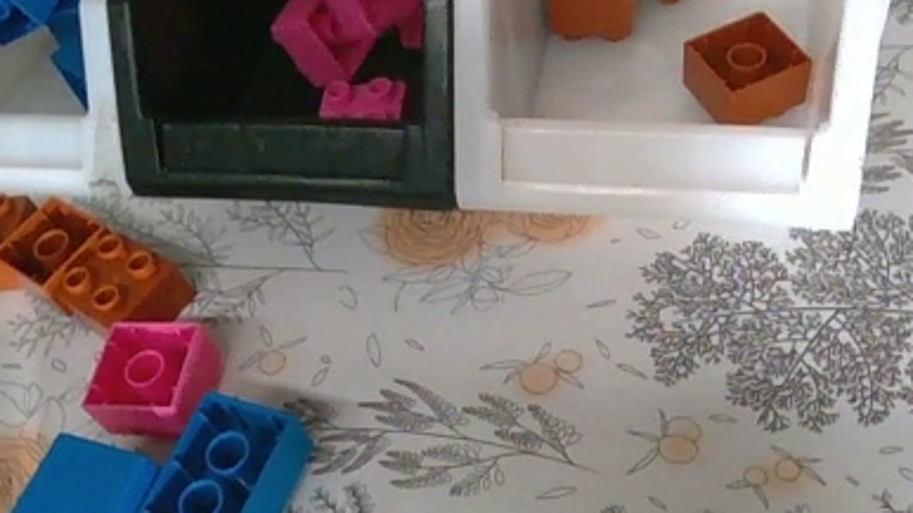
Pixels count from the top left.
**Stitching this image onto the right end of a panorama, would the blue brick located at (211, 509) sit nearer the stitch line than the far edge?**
yes

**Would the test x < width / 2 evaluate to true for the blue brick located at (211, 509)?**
yes

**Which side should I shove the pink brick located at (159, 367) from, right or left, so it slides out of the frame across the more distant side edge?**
left

